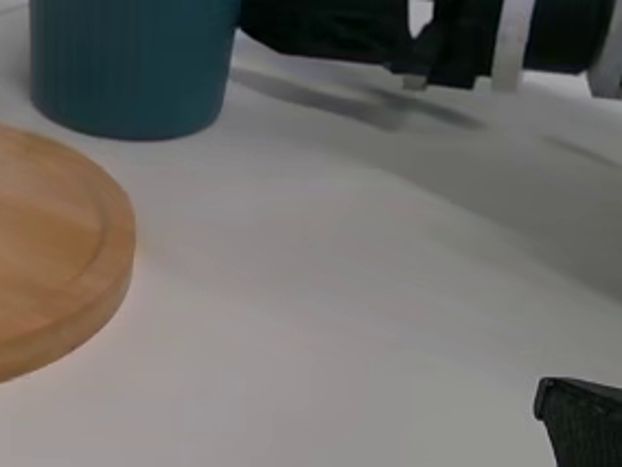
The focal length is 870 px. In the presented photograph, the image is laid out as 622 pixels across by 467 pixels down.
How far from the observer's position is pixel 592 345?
10.41 inches

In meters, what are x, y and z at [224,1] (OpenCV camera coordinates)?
(-0.030, -0.079, 0.308)

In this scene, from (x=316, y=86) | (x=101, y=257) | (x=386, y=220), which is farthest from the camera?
(x=316, y=86)

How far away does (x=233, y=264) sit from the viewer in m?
0.265

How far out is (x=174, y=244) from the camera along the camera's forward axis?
269 mm

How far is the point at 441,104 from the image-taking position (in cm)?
40.2

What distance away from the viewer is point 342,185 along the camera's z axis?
321 mm

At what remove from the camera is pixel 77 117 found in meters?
0.314

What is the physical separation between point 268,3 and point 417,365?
168mm

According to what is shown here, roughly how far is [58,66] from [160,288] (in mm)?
107

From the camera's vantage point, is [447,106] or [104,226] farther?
[447,106]

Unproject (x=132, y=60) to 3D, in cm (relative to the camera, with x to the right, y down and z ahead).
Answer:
(-6.1, -5.9, 29.9)

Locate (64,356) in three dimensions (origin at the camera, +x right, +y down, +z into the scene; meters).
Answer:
(-0.063, 0.031, 0.215)

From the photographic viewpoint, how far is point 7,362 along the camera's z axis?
0.201m

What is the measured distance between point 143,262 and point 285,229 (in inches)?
2.06

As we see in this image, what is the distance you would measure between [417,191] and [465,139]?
5.8cm

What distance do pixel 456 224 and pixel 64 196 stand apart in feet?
0.442

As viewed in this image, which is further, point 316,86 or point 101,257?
point 316,86

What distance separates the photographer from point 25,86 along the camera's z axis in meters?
0.342

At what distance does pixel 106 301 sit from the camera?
224 mm

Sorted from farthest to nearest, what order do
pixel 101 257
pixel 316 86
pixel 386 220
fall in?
pixel 316 86 > pixel 386 220 > pixel 101 257

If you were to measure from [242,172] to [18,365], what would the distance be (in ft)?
0.434

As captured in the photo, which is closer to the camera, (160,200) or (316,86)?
(160,200)
